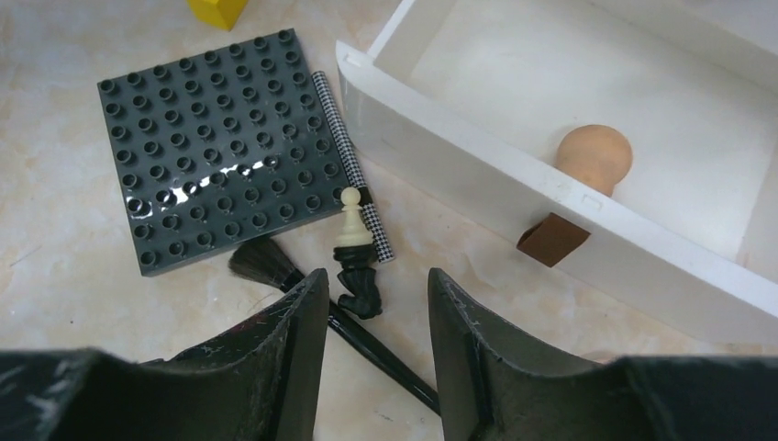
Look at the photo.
(1) Hand placement for shoving the peach sponge away from the gripper: right or left side of it, from the camera's view?
Solution: Left.
(2) To separate the peach sponge from the white pawn by inserting the gripper between them, on which side of the peach sponge does it enter in the image, right or left?
Solution: Left.
(3) With pixel rows counted downward from the top edge, which has the larger row number, the black knight or the peach sponge?
Solution: The black knight.
(4) If you read the photo like a line of English text, does the dark studded plate at (216, 147) come before or after the middle?
Solution: Before.
